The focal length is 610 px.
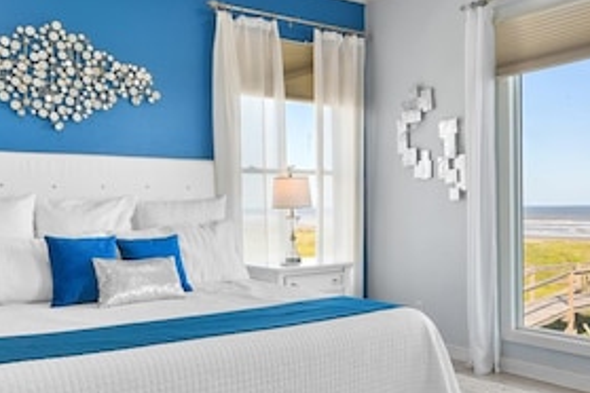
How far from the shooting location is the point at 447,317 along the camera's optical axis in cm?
464

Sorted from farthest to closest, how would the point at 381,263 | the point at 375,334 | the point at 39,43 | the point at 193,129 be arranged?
the point at 381,263 → the point at 193,129 → the point at 39,43 → the point at 375,334

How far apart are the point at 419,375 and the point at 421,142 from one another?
2.52 metres

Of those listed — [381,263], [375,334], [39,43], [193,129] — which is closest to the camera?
[375,334]

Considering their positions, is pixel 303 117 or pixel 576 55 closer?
pixel 576 55

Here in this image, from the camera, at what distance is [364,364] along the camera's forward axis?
2477mm

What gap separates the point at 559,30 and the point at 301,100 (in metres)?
1.90

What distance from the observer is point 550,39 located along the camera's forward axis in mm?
4045

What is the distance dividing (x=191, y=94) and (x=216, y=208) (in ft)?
3.00

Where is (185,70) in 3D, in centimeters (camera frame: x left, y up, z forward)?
(79, 89, 435)

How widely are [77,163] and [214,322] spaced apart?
1.89 m

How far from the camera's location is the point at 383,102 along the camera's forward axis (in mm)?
5145

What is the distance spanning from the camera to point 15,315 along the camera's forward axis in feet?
8.37

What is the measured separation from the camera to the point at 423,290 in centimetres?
480

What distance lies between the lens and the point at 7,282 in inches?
116

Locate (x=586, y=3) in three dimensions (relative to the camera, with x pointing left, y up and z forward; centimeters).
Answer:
(-176, 117, 382)

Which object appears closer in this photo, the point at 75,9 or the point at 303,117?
the point at 75,9

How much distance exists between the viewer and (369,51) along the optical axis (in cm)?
530

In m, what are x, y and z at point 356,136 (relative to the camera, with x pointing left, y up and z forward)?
(-0.50, 0.50, 5.11)

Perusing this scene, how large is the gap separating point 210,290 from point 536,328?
2.29 meters

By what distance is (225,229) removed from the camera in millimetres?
3770

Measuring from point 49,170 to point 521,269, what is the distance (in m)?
3.18

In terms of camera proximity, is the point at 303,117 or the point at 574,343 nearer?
the point at 574,343
